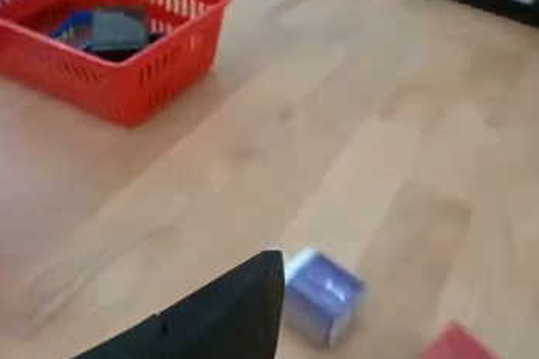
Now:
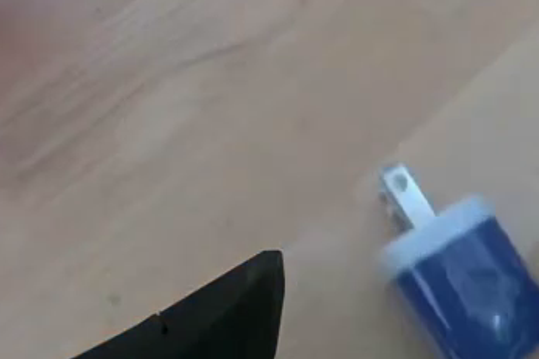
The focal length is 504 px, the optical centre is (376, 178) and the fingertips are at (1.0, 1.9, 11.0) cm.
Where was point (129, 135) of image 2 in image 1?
[104, 290]
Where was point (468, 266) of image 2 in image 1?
[316, 271]
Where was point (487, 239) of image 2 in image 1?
[320, 259]
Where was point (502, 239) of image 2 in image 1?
[327, 259]
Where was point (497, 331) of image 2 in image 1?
[338, 294]
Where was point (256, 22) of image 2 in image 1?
[168, 216]
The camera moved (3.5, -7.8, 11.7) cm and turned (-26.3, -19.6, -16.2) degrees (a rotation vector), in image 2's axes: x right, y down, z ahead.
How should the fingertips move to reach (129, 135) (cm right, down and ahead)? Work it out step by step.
Match in image 1: (104, 290)
Lens distortion: small
With the camera's turn undone = (104, 290) rotated by (26.3, 19.6, 16.2) degrees = (307, 4)
Parallax in x = 307 - 129 = 178 px
Pixels from centre = 307 - 376 = -69 px
Depth = (focal length · move right - pixels from centre · move ahead) / parallax = (504 · 3.5 - (-69) · 11.7) / 178 = (1764 - (-807.3)) / 178 = 2571.3 / 178 = 14.4 cm
Right of the camera = (x - centre x) · depth / focal length = (129 - 376) · 14.4 / 504 = -7.1 cm
Down from the camera = (y - centre y) · depth / focal length = (135 - 178) · 14.4 / 504 = -1.2 cm
From the fingertips = (right, down, depth) - fingertips = (-7.1, -1.2, 14.4) - (1.0, 1.9, 11.0) = (-8.1, -3.1, 3.4) cm
Between the fingers? no
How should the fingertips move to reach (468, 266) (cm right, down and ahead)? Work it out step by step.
Match in image 1: (316, 271)
Lens distortion: small
With the camera's turn undone = (316, 271) rotated by (26.3, 19.6, 16.2) degrees = (502, 40)
Parallax in y = 40 - 266 = -226 px
Pixels from centre = 40 - 178 = -138 px
Depth = (focal length · move down - pixels from centre · move ahead) / parallax = (504 · (-7.8) - (-138) · 11.7) / (-226) = (-3931.2 - (-1614.6)) / (-226) = -2316.6 / (-226) = 10.3 cm
Right of the camera = (x - centre x) · depth / focal length = (468 - 376) · 10.3 / 504 = 1.9 cm
Down from the camera = (y - centre y) · depth / focal length = (266 - 178) · 10.3 / 504 = 1.8 cm
From the fingertips = (right, down, depth) - fingertips = (1.9, 1.8, 10.3) - (1.0, 1.9, 11.0) = (0.9, -0.1, -0.7) cm
Between the fingers? yes
